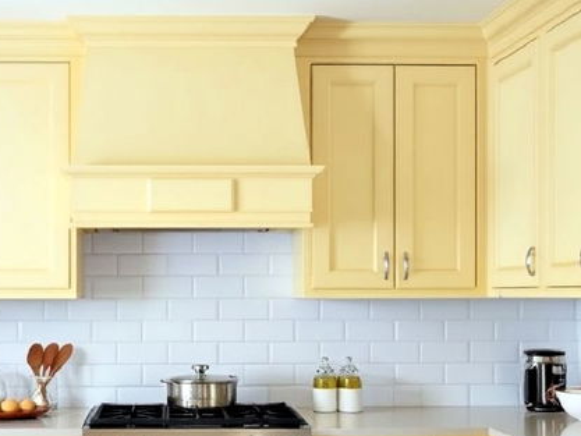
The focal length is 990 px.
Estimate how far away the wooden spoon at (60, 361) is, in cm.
404.7
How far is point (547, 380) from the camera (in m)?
3.994
